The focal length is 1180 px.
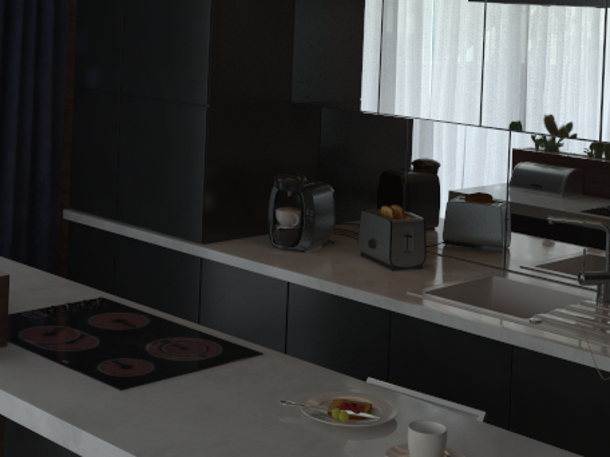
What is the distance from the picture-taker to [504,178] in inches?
181

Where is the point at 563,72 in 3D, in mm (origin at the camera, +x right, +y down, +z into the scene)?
(908, -543, 4137)

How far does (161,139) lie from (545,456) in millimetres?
2593

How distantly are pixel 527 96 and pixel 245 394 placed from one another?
5.67 ft

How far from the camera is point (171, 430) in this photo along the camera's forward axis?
2849 millimetres

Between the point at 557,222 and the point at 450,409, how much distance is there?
4.82 ft

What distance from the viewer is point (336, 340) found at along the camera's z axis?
173 inches

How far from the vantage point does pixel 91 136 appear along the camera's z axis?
17.4ft

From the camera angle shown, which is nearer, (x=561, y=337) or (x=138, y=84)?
(x=561, y=337)

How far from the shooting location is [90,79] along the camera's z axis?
17.3 ft

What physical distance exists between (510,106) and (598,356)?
3.52 feet

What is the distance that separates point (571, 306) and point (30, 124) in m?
2.54

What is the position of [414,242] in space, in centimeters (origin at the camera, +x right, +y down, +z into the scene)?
(41, 5, 456)

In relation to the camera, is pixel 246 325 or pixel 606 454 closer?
pixel 606 454

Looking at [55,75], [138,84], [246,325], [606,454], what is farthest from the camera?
[55,75]

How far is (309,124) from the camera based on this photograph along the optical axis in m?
5.20

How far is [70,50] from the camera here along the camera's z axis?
5383 millimetres

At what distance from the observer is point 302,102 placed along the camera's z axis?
503 cm

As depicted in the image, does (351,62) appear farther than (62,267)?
No

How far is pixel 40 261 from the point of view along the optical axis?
5.50 m

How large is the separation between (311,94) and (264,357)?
182cm

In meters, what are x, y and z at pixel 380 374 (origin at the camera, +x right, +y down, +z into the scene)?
(0.26, 0.50, 4.26)

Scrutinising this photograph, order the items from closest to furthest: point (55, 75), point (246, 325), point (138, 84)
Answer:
point (246, 325), point (138, 84), point (55, 75)
